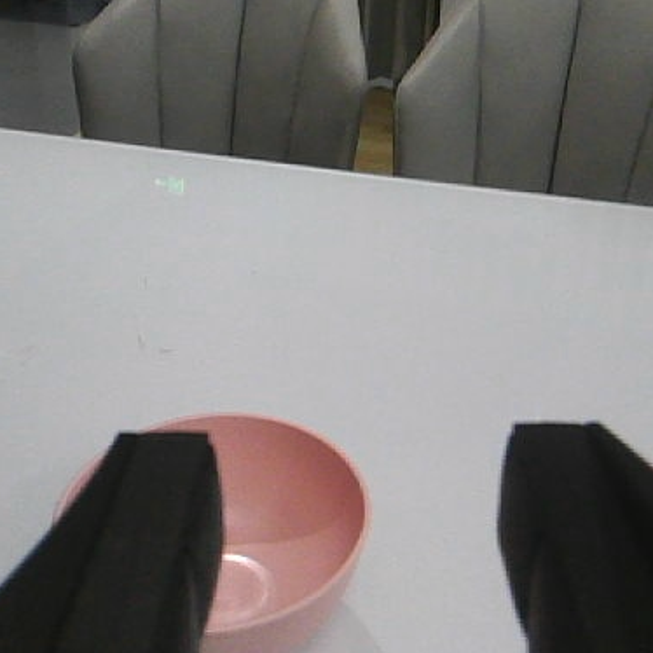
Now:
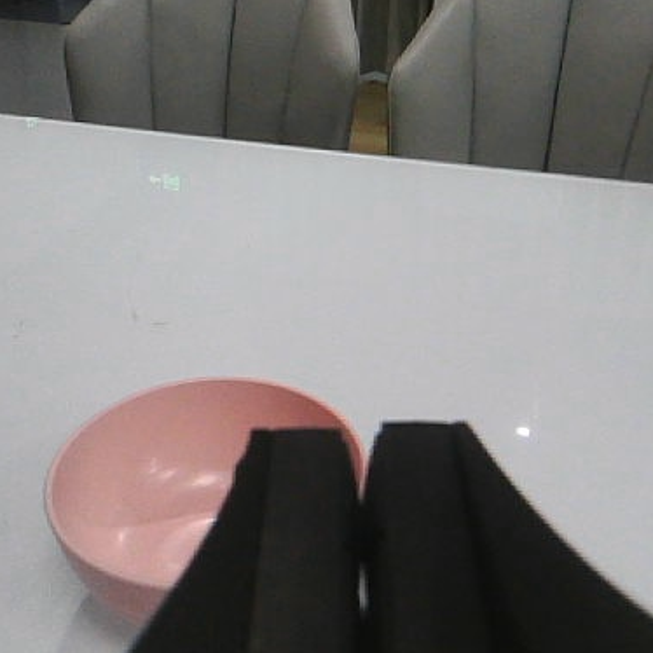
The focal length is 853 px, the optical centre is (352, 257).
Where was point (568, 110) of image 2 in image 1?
[574, 127]
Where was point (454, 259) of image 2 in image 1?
[458, 285]
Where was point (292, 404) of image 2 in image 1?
[295, 443]
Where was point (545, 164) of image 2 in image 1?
[550, 183]
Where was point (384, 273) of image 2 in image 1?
[389, 299]
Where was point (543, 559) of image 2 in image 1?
on the gripper
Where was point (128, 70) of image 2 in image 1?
[136, 82]
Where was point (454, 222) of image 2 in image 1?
[459, 246]
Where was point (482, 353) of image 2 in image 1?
[485, 384]
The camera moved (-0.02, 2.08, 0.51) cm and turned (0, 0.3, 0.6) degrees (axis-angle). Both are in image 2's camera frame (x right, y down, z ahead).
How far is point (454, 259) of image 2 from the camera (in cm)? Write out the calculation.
Match in image 1: (458, 285)
Lens distortion: small
Corrected for the turn = (458, 285) rotated by (0, -0.3, -0.6) degrees = (454, 284)
Parallax in y = 284 - 259 = 25 px
Pixels from centre = 284 - 257 = 27 px
Depth = (focal length × move down - pixels from centre × move ahead) / parallax = (853 × 2.08 - 27 × 0.51) / 25 = (1774.24 - 13.77) / 25 = 1760.47 / 25 = 70.4 cm
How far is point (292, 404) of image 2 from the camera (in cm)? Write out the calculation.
Match in image 1: (295, 443)
Lens distortion: small
Corrected for the turn = (295, 443) rotated by (0, -0.3, -0.6) degrees = (292, 444)
Parallax in y = 444 - 404 = 40 px
Pixels from centre = 444 - 257 = 187 px
Depth = (focal length × move down - pixels from centre × move ahead) / parallax = (853 × 2.08 - 187 × 0.51) / 40 = (1774.24 - 95.37) / 40 = 1678.87 / 40 = 42.0 cm
